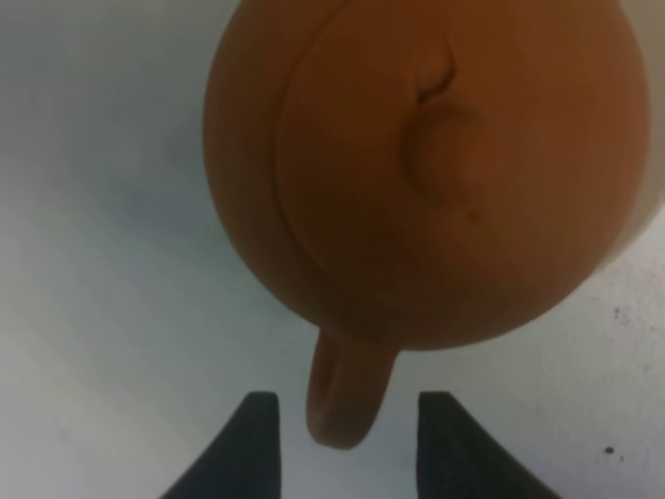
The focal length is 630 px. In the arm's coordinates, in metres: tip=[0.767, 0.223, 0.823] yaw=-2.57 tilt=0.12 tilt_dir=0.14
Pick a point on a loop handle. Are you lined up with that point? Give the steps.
Loop handle: at (342, 399)
Where the gripper would land: (357, 391)
Gap right in the picture: about -0.003 m
Gap up in the picture: about -0.003 m
Picture right, in the arm's axes = (cos(yaw), sin(yaw)) = (cos(-2.57), sin(-2.57)) = (-0.841, -0.541)
Picture up, in the arm's axes = (-sin(yaw), cos(yaw)) = (0.541, -0.841)
Move = gap right * picture right + gap up * picture up = -0.003 * (-0.841, -0.541) + (-0.003) * (0.541, -0.841) = (0.001, 0.004) m
New position = tip + move = (0.767, 0.223) + (0.001, 0.004) = (0.768, 0.227) m
Length of the move = sqrt(0.001^2 + 0.004^2) = 0.004 m
Lined up (within 0.02 m)? 0.004 < 0.02, so yes
